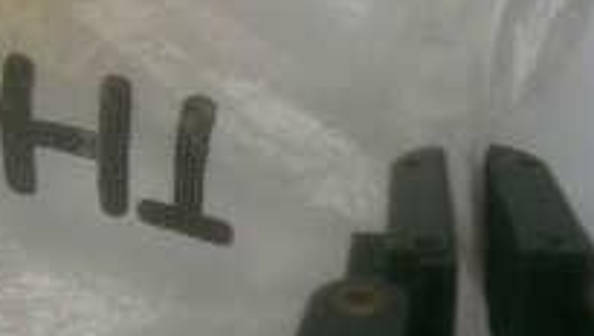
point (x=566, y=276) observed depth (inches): 3
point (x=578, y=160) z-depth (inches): 6
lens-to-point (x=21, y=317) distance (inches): 6
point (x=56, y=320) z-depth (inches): 6
